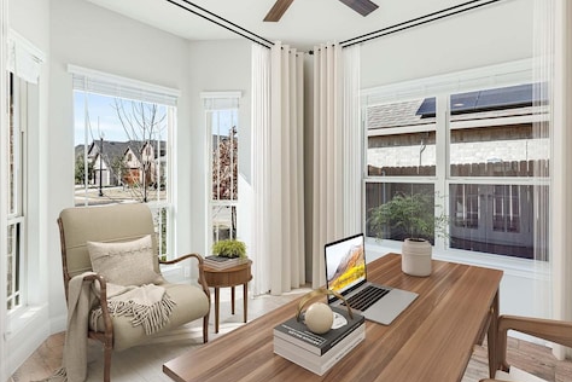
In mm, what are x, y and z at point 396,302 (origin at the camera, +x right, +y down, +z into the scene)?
(474, 475, 1434)

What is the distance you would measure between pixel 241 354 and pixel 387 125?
293 centimetres

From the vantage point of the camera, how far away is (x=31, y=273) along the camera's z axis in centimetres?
266

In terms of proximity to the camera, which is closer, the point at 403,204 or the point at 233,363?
the point at 233,363

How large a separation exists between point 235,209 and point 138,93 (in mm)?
1567

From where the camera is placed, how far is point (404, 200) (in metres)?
2.10

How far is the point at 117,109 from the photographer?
3.27m

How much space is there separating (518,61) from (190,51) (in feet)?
10.4

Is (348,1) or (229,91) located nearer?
(348,1)

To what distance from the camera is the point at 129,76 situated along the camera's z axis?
3245 mm

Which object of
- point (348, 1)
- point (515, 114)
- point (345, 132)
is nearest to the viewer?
point (348, 1)

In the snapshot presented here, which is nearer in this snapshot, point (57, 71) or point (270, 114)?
point (57, 71)

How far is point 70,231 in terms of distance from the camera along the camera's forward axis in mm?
2419

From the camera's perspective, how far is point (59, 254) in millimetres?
2838

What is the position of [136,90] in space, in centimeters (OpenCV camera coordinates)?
(-146, -100, 330)

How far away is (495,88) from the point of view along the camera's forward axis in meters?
2.76

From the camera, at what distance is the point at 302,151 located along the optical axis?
3707mm

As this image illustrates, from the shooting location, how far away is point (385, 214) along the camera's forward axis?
2154 mm

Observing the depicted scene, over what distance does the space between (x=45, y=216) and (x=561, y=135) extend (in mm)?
3835

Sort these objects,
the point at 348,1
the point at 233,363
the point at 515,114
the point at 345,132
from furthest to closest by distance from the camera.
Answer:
1. the point at 345,132
2. the point at 515,114
3. the point at 348,1
4. the point at 233,363

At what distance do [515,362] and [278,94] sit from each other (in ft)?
9.74

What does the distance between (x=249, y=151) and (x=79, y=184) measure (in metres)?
1.63

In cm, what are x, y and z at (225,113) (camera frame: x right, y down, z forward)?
(-69, -89, 377)
